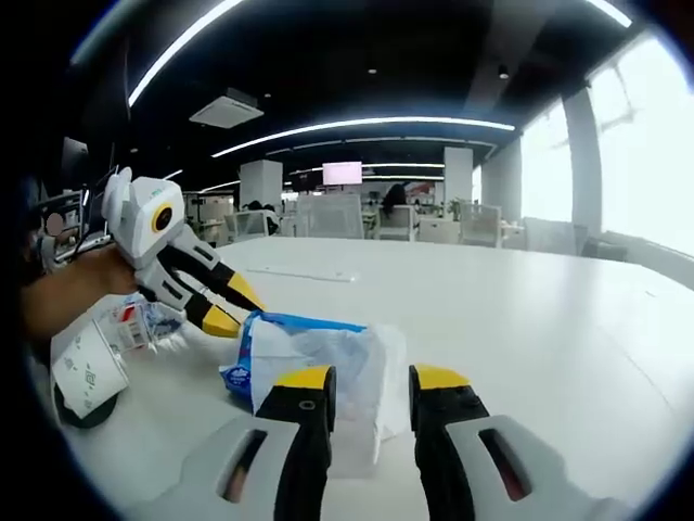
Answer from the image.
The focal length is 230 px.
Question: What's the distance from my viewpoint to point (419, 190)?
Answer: Approximately 5.34 m

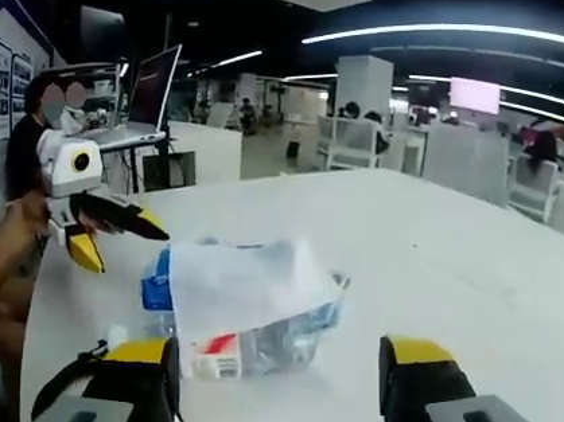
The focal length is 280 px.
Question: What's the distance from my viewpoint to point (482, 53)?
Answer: Approximately 3.46 m

